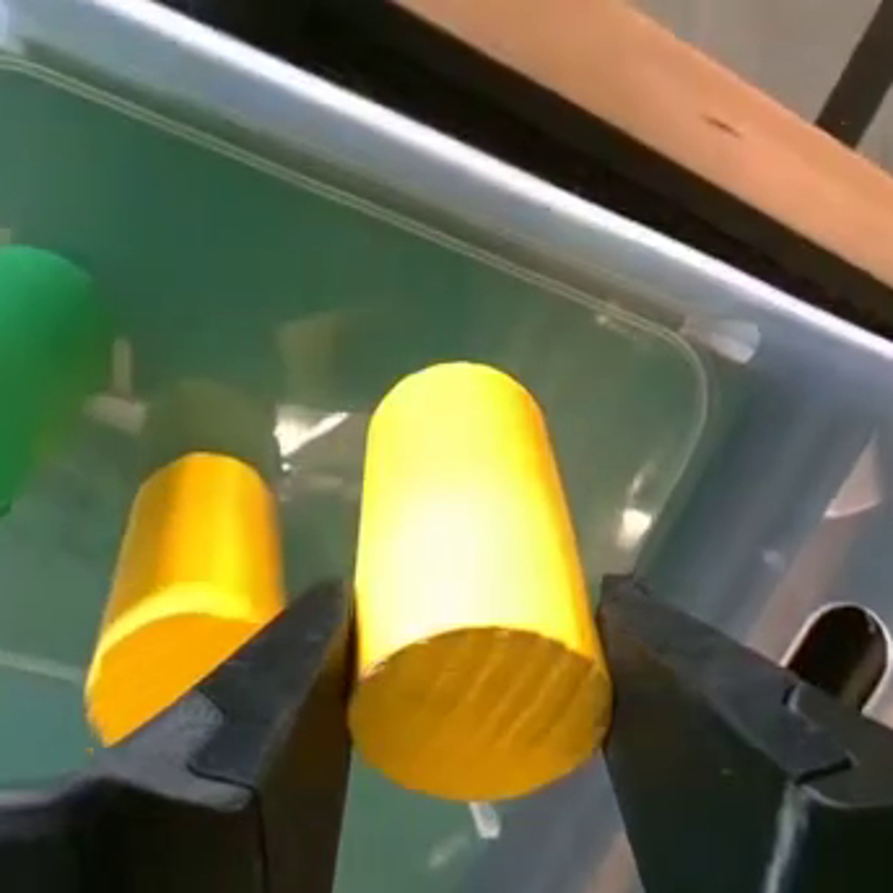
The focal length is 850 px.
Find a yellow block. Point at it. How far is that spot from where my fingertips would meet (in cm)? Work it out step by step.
Where the fingertips would meet: pixel (485, 611), depth: about 10.9 cm
Yellow block: pixel (458, 577), depth: about 9.0 cm
Ahead = object depth - fingertip depth = 9.0 - 10.9 = -1.9 cm
Right of the fingertips: about -0.5 cm
Down from the fingertips: about -0.7 cm
Straight-line distance = sqrt(ahead^2 + right^2 + down^2) = sqrt((-1.9)^2 + (-0.5)^2 + (-0.7)^2) = 2.1 cm
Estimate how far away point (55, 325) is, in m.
0.128
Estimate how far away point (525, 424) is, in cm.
12.1
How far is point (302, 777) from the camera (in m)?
0.073
